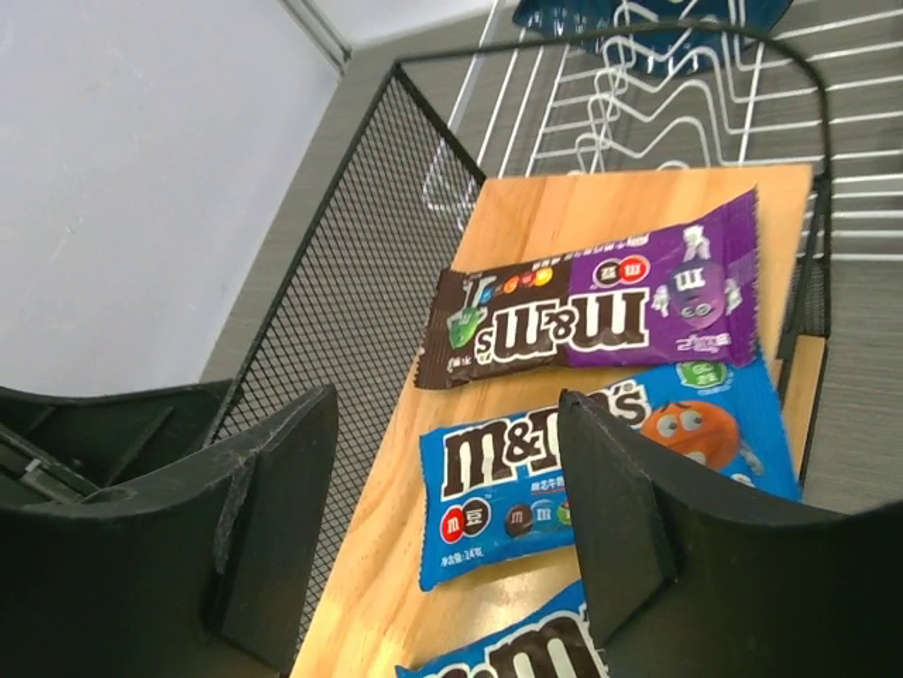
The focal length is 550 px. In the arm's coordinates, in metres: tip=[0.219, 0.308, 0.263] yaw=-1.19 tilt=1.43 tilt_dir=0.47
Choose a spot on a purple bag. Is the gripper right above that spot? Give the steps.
Purple bag: at (669, 295)
Where the gripper would land: (532, 461)
Error right in the image: about 0.055 m
Error up in the image: about 0.051 m
Image right, in the arm's axes = (cos(yaw), sin(yaw)) = (cos(-1.19), sin(-1.19)) = (0.372, -0.928)
Image up, in the arm's axes = (-sin(yaw), cos(yaw)) = (0.928, 0.372)
Move = error right * image right + error up * image up = 0.055 * (0.372, -0.928) + 0.051 * (0.928, 0.372) = (0.068, -0.032) m
New position = tip + move = (0.219, 0.308) + (0.068, -0.032) = (0.287, 0.276) m
Length of the move = sqrt(0.068^2 + (-0.032)^2) = 0.075 m
Lined up (within 0.02 m)? 0.075 >= 0.02, so no
